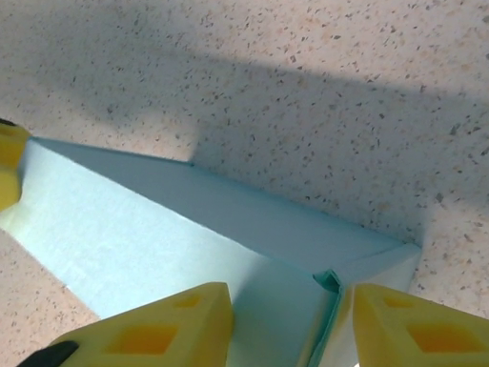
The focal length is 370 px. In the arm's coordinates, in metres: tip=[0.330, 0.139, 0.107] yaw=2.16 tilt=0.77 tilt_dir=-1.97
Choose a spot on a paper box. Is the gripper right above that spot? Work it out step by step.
Paper box: pixel (134, 230)
Where the gripper would land: (291, 301)
Gap right in the image: about -0.055 m
Gap up in the image: about 0.017 m
Image right, in the arm's axes = (cos(yaw), sin(yaw)) = (cos(2.16), sin(2.16)) = (-0.556, 0.831)
Image up, in the arm's axes = (-sin(yaw), cos(yaw)) = (-0.831, -0.556)
Move = gap right * image right + gap up * image up = -0.055 * (-0.556, 0.831) + 0.017 * (-0.831, -0.556) = (0.016, -0.055) m
Target = tip + move = (0.330, 0.139) + (0.016, -0.055) = (0.346, 0.084) m
Length of the move = sqrt(0.016^2 + (-0.055)^2) = 0.057 m
Lined up (within 0.02 m)? 0.057 >= 0.02, so no
